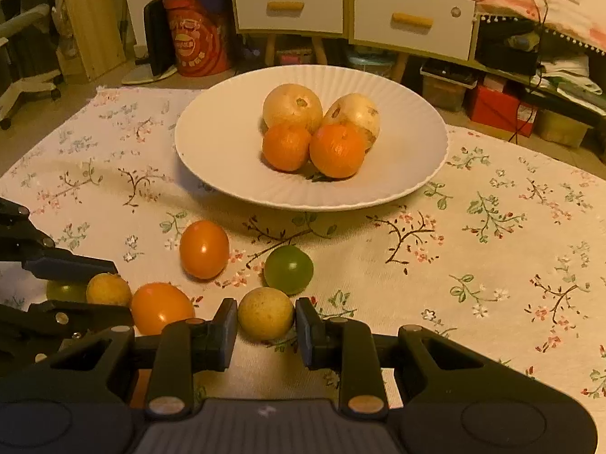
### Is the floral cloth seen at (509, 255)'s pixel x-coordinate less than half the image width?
No

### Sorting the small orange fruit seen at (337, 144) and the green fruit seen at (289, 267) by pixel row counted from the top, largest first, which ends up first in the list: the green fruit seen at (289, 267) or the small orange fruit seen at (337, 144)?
The green fruit

